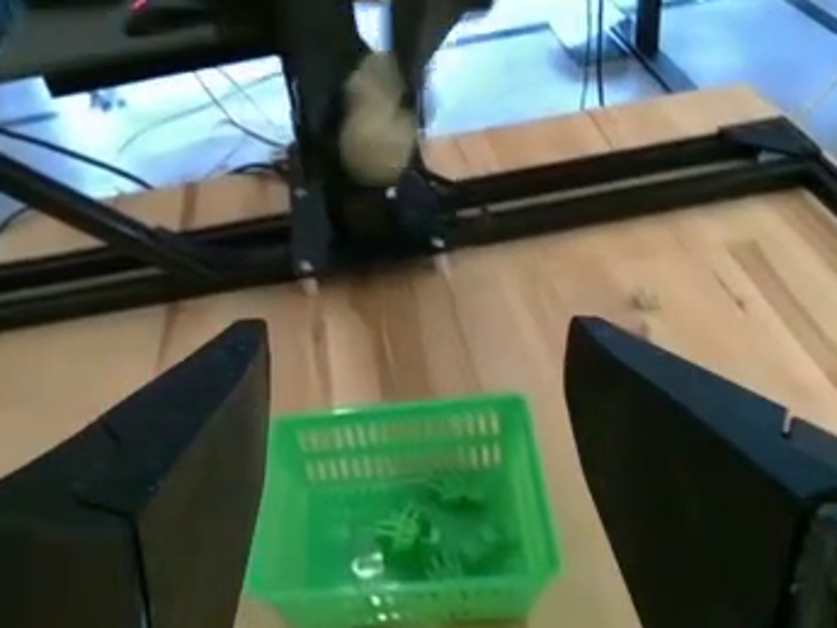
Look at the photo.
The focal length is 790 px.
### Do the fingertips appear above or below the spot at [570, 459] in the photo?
Above.

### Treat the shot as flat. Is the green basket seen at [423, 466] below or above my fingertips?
Below.

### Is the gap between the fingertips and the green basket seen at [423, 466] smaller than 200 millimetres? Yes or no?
No.

